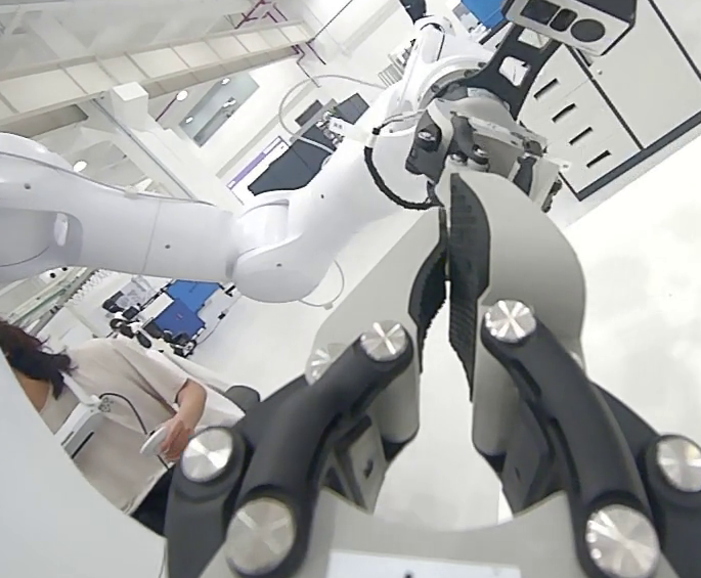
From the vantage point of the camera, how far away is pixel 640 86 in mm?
1894

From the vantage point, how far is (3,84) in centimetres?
448.2

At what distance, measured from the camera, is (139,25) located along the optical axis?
5372 millimetres

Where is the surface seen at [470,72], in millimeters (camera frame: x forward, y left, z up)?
(318, -85, 153)

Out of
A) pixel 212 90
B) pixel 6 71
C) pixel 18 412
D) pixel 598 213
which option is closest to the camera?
pixel 18 412

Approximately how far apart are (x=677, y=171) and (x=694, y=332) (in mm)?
265

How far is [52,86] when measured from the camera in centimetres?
478.9

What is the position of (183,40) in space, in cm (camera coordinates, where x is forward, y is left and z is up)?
(597.1, 210.0, 311.5)

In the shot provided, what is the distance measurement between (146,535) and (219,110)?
6.297 metres

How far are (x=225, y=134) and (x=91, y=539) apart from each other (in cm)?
624.9

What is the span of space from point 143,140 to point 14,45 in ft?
4.622

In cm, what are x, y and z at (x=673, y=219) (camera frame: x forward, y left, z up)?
(46.3, -34.1, 6.9)

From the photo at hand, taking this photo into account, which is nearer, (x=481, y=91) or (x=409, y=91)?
(x=481, y=91)

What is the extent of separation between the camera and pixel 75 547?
0.380 m

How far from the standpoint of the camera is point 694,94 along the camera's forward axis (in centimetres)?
181.2

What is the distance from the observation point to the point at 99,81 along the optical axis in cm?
512.1

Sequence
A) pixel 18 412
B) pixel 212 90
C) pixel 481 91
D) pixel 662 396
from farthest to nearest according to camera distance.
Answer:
1. pixel 212 90
2. pixel 18 412
3. pixel 662 396
4. pixel 481 91

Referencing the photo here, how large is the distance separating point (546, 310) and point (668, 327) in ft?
1.220

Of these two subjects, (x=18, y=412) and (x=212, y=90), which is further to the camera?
(x=212, y=90)

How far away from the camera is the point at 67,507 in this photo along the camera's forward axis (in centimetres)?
39.5

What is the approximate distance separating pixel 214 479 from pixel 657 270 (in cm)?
48.0

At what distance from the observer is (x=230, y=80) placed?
5964 millimetres

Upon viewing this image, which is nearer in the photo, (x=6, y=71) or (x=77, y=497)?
(x=77, y=497)
